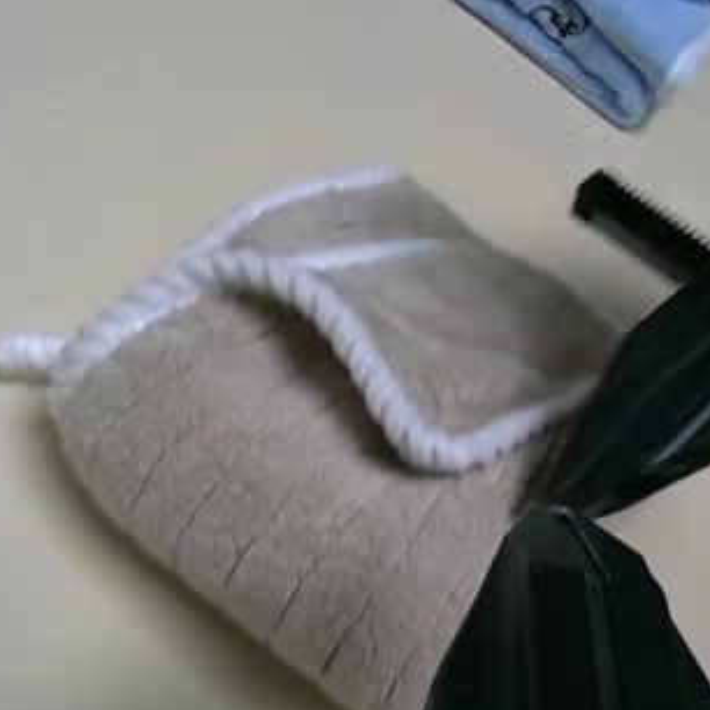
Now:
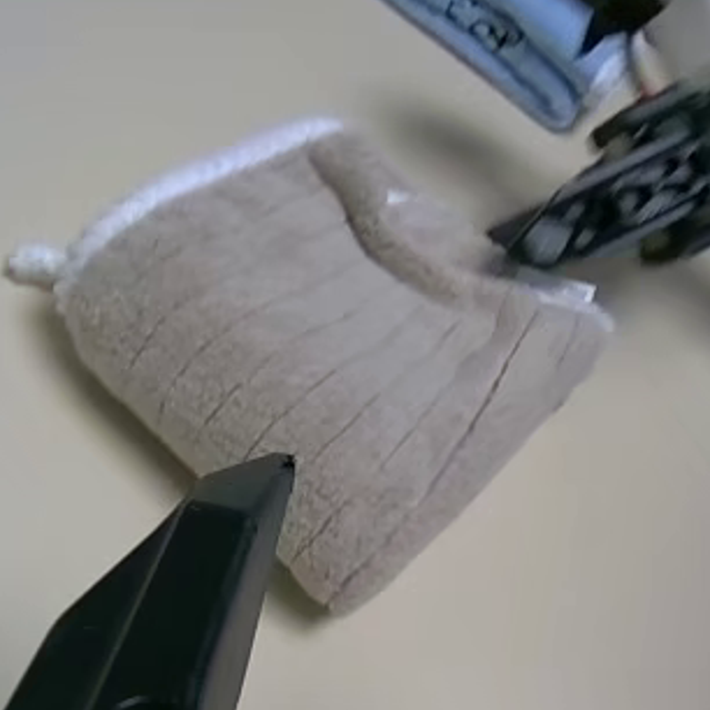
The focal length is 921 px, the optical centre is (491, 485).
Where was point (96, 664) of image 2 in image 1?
on the gripper
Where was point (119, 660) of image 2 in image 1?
on the gripper
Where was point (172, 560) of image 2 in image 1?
on the gripper
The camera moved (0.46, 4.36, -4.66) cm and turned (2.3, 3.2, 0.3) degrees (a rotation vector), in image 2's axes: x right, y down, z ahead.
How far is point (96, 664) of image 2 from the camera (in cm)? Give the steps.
Match in image 1: it moves with the camera, so can't triangulate
Estimated depth ≈ 7.7 cm
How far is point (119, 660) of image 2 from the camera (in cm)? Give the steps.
Match in image 1: it moves with the camera, so can't triangulate
Estimated depth ≈ 7.8 cm
